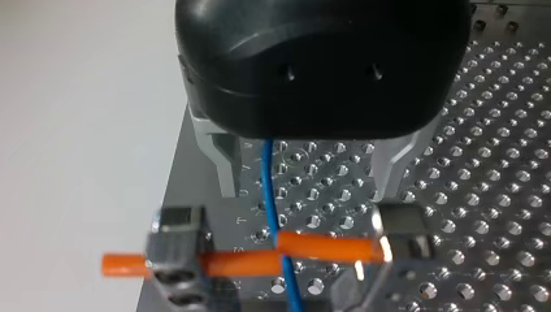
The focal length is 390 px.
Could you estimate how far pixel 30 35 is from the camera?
38.7cm

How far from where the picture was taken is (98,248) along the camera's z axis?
240 mm

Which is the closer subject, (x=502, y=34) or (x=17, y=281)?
(x=17, y=281)

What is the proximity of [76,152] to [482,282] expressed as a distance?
0.915 ft

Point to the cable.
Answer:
(270, 189)

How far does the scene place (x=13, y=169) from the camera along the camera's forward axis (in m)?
0.279

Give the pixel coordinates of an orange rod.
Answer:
(325, 247)

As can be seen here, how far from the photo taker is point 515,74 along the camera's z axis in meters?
0.328

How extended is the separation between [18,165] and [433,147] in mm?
292

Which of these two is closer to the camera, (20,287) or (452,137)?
(20,287)

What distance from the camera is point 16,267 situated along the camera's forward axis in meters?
0.232

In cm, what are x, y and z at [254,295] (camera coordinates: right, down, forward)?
(-1.4, 6.7, 20.9)

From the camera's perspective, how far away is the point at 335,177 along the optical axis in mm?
257

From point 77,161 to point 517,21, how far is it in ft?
1.338

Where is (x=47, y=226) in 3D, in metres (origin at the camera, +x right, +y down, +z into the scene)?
(-0.146, 0.037, 0.249)

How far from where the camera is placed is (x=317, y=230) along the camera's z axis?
9.18 inches

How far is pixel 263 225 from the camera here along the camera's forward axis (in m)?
0.234

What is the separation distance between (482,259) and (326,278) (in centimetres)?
9.0

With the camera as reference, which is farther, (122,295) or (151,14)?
(151,14)
